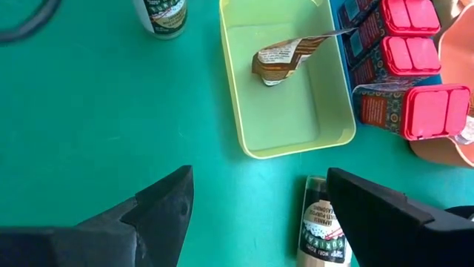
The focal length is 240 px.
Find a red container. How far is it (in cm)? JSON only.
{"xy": [420, 112], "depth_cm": 20.6}
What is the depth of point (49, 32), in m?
0.29
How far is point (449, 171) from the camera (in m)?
0.35
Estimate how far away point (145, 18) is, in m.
0.26
